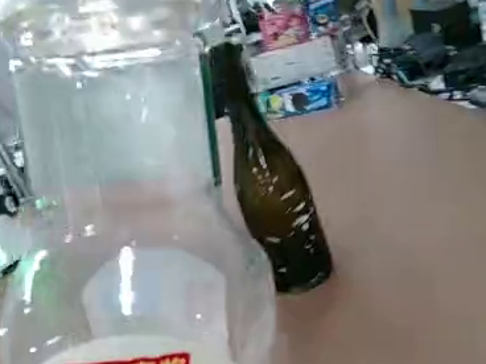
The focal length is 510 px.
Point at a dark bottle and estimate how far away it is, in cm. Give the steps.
Location: (272, 189)
Edges: (214, 47), (311, 288)
Size in pixels = √((311 − 214)² + (288 − 47)²) = 260 px
Real size ≈ 29.3 cm
Depth = focal length × real size ÷ size in pixels = 510 × 29.3 ÷ 260 = 57.5 cm
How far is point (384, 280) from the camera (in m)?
0.571
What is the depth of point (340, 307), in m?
0.557
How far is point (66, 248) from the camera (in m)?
0.097
